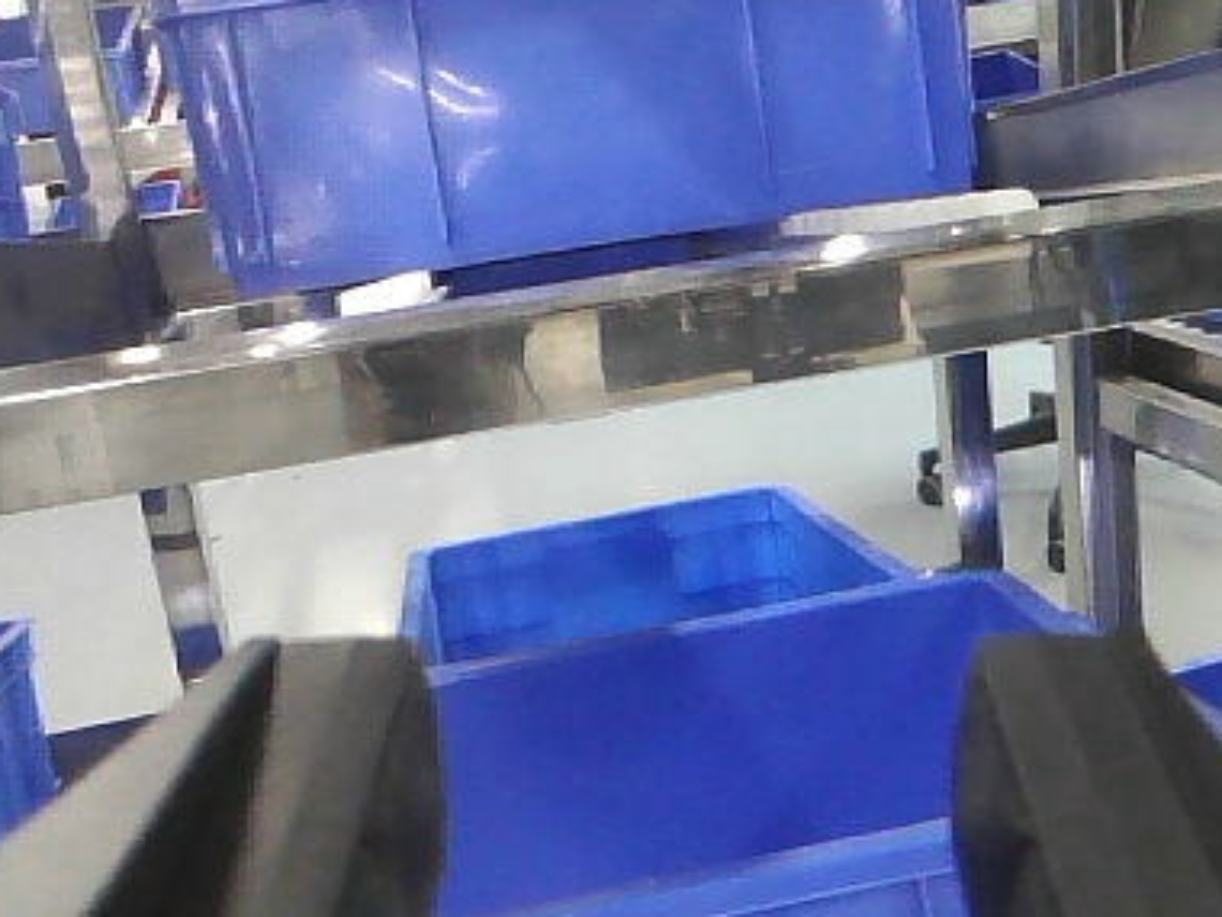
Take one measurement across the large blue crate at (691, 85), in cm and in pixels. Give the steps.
Real size ≈ 43.6 cm
Endpoints: (198, 145), (967, 52)
Apparent size = √((967 − 198)² + (145 − 52)²) = 775 px
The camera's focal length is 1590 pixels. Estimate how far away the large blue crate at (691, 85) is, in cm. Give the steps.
Distance = focal length × real size ÷ apparent size = 1590 × 43.6 ÷ 775 = 89.5 cm
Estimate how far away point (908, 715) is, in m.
0.926
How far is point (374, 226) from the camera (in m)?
0.895
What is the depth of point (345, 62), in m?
0.880
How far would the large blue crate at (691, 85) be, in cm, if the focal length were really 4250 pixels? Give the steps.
Distance = focal length × real size ÷ apparent size = 4250 × 43.6 ÷ 775 = 239.1 cm
